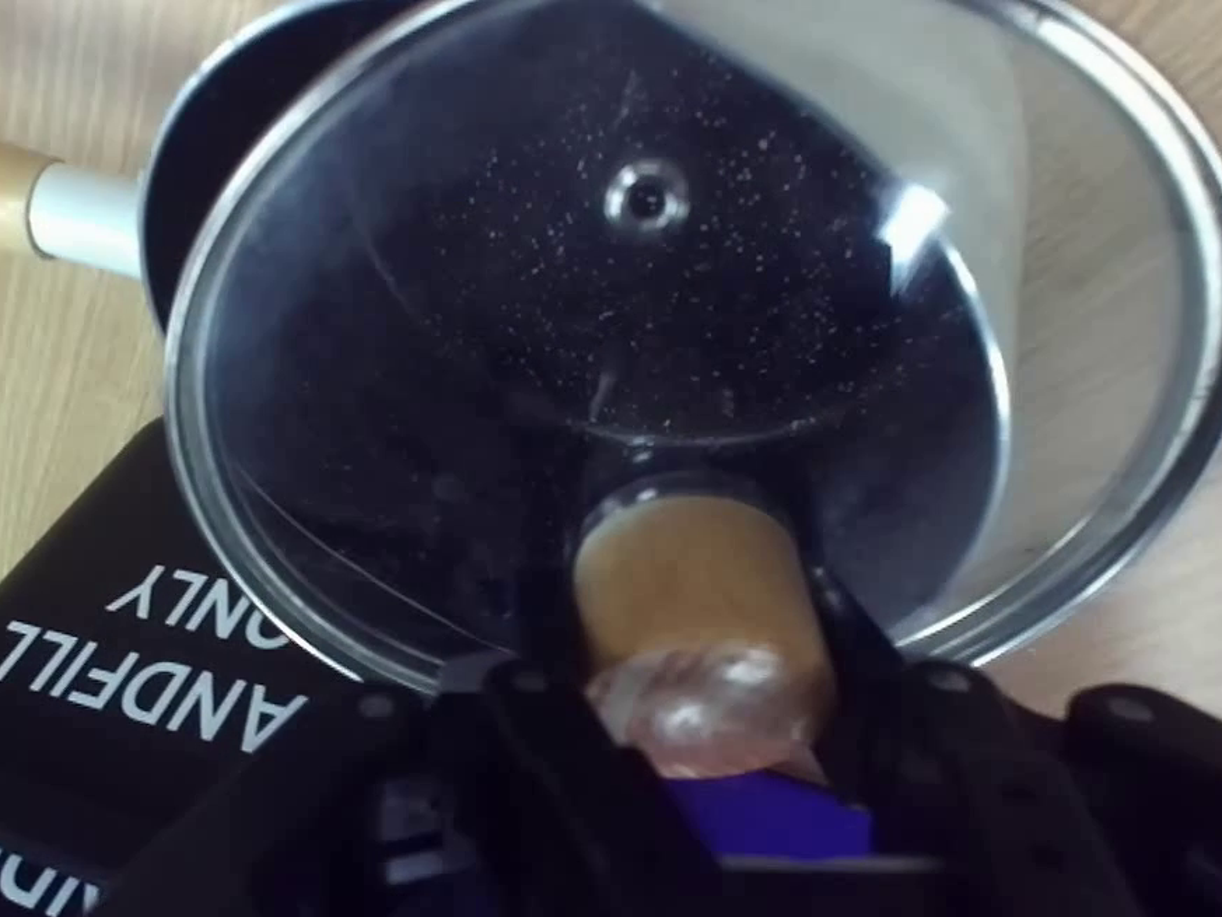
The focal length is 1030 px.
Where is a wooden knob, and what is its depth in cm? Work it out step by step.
Location: (713, 683)
Opposite edges: (685, 496), (723, 774)
Apparent span = √((723 - 685)² + (774 - 496)²) = 281 px
True span ≈ 4.4 cm
Distance = focal length · true span / apparent span = 1030 · 4.4 / 281 = 16.1 cm
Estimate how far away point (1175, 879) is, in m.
0.111
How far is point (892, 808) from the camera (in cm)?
12.6
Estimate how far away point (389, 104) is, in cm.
14.9
